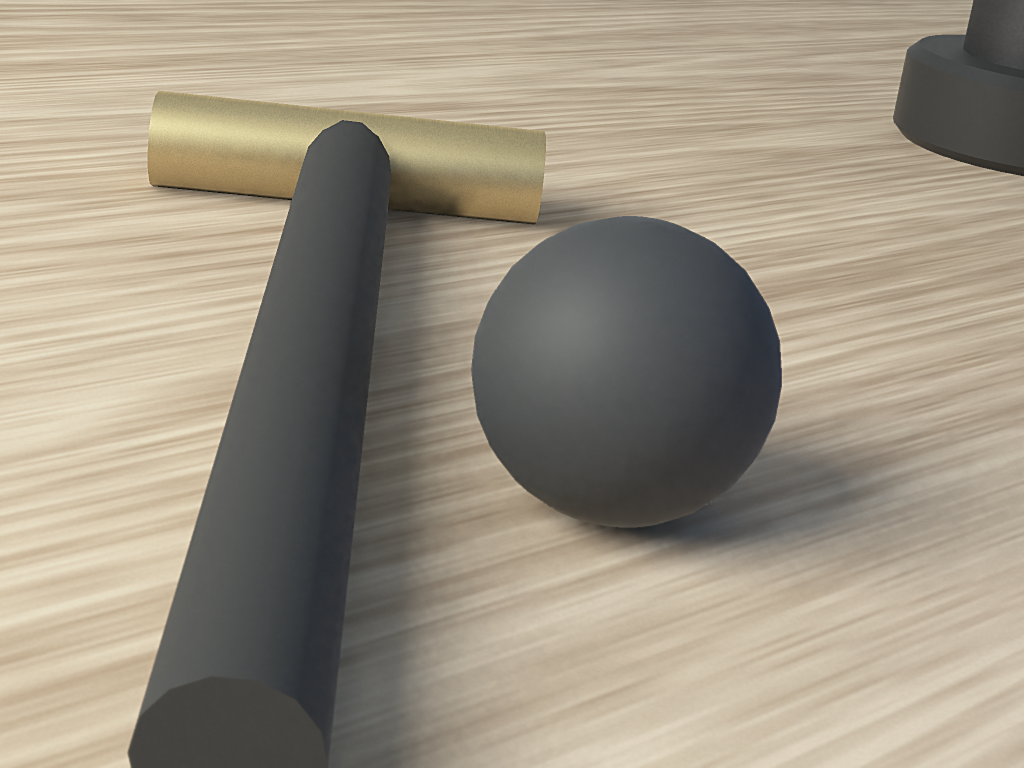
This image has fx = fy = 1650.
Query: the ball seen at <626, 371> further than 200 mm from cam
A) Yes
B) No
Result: A)
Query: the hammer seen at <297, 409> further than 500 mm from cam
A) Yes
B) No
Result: B)
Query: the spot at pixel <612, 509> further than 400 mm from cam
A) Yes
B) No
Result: B)
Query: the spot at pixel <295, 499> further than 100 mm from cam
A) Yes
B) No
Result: A)
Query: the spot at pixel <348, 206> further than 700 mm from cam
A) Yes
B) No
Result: B)
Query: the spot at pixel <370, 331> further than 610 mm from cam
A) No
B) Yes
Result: A)
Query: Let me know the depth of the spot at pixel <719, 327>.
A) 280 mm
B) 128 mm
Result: A)
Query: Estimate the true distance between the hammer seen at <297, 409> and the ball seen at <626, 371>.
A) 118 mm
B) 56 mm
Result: B)
